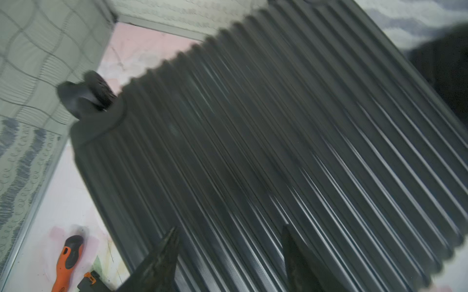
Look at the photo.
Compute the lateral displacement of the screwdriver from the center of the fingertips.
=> 29.4 cm left.
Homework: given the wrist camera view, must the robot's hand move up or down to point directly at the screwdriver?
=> Down.
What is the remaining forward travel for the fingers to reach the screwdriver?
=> 11.8 cm.
